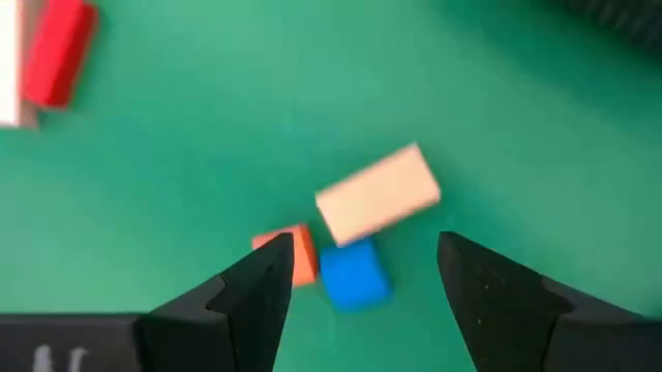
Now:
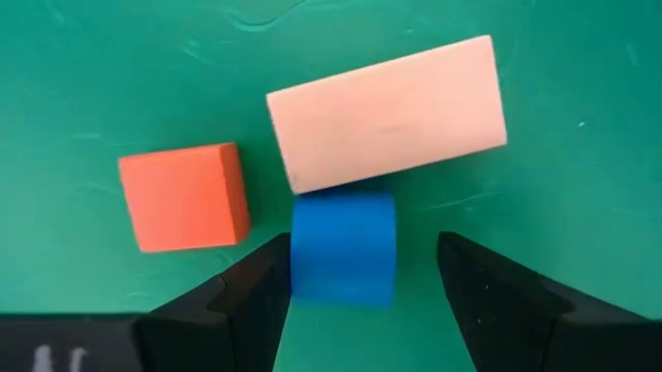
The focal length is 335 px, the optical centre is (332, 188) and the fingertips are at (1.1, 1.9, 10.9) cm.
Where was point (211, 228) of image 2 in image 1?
[300, 271]
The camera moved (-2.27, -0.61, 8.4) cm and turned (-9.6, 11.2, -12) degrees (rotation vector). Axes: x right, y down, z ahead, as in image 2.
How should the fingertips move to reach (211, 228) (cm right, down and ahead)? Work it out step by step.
Same point in image 1: (300, 271)
Lens distortion: small
With the camera's turn undone = (300, 271) rotated by (9.6, -11.2, 12) degrees = (223, 200)
Shift in y = 200 − 228 = -28 px
Pixels from centre = 200 − 188 = 12 px
Depth = (focal length × move down − pixels from centre × move ahead) / shift = (335 × (-0.61) − 12 × 8.4) / (-28) = (-204.35 − 100.8) / (-28) = -305.15 / (-28) = 10.9 cm
Right of the camera = (x − centre x) × depth / focal length = (211 − 332) × 10.9 / 335 = -3.9 cm
Down from the camera = (y − centre y) × depth / focal length = (228 − 188) × 10.9 / 335 = 1.3 cm
Offset = (right, down, depth) − fingertips = (-3.9, 1.3, 10.9) − (1.1, 1.9, 10.9) = (-5.0, -0.6, 0.0) cm
If I closed now, would that point be between the fingertips? no
